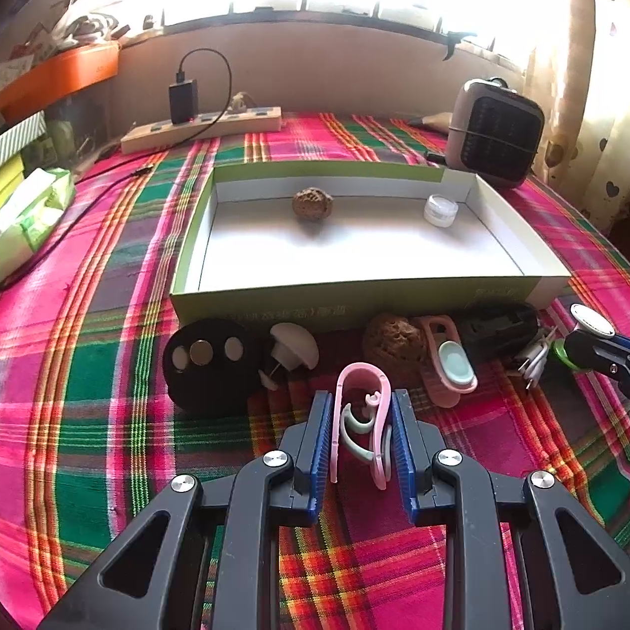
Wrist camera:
**If someone slid the black block @ x=500, y=328 over to the grey fan heater, would it travel up or down in the frame?**
up

**camera frame: the location of the pink clip @ x=447, y=363 relative to the black block @ x=500, y=328, as left/right, up/down, forward/back distances? No need to be exact.**
36 millimeters left, 15 millimeters down and 20 millimeters back

**What is the camera-frame offset (left/right, up/down, forward/back) of the brown walnut @ x=312, y=205 relative to the black block @ x=500, y=328? No need to be exact.**
109 millimeters left, 85 millimeters up and 52 millimeters forward

